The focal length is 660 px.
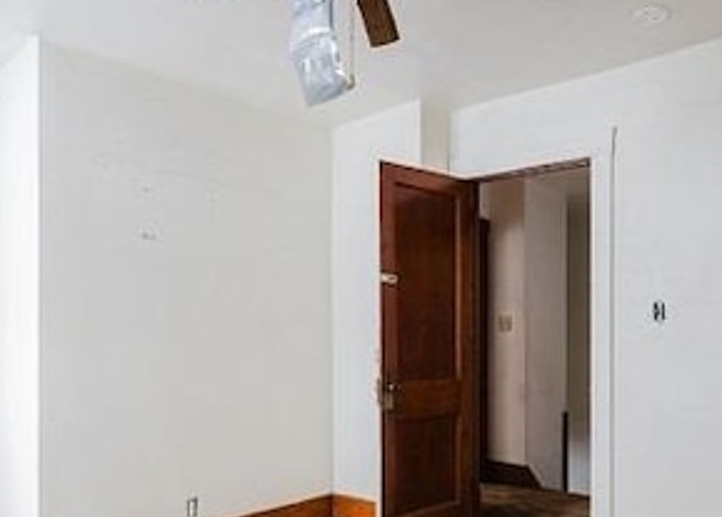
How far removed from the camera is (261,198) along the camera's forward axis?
4.37 m

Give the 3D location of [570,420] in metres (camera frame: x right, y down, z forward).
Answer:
(2.09, 1.66, 6.50)

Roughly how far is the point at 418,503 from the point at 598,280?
1652mm

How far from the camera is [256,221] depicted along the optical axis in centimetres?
432

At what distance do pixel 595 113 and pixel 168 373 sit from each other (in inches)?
109

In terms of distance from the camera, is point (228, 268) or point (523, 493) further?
point (523, 493)

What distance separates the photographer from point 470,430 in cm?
417

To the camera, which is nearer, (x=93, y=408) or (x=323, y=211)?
(x=93, y=408)

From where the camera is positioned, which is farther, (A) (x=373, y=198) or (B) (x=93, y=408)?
(A) (x=373, y=198)

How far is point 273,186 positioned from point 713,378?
2.82 metres

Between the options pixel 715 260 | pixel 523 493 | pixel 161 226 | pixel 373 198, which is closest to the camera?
pixel 715 260

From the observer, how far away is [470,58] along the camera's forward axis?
3.65 m

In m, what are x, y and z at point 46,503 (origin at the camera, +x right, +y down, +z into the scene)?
(-1.56, 1.22, 3.08)

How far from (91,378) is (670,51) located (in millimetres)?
3383

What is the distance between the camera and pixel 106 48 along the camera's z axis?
3.53 meters

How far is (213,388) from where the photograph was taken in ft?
12.9

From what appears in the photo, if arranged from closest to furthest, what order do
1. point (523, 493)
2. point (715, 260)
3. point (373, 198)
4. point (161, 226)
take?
point (715, 260)
point (161, 226)
point (373, 198)
point (523, 493)

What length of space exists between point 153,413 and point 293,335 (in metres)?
1.16

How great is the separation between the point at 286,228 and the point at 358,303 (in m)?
0.71

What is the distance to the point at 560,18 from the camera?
321 cm

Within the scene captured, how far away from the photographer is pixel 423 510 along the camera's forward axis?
12.6 feet

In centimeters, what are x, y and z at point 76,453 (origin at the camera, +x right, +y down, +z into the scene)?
(-147, 101, 325)

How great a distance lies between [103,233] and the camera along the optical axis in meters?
3.54
